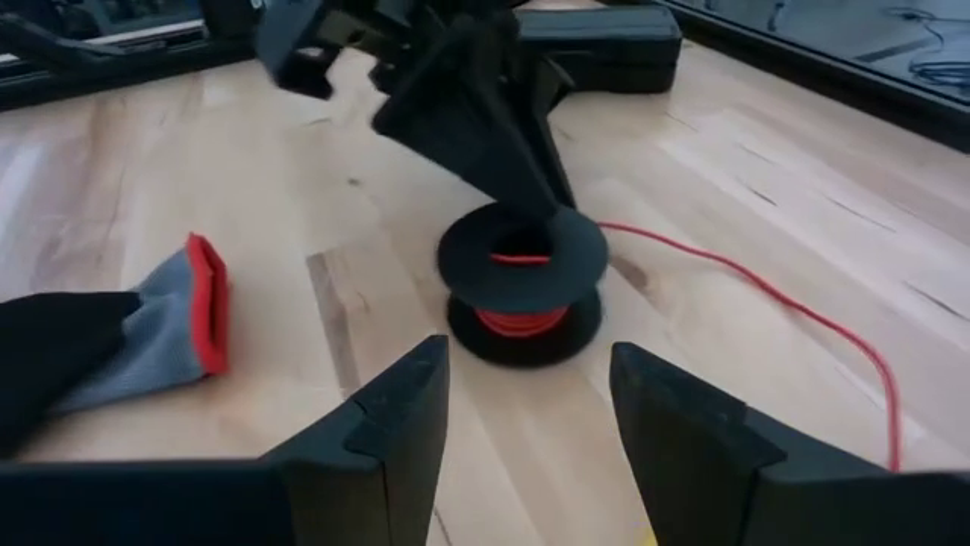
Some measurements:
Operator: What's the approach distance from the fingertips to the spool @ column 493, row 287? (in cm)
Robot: 7.0 centimetres.
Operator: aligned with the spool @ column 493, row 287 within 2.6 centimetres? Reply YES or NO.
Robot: YES.
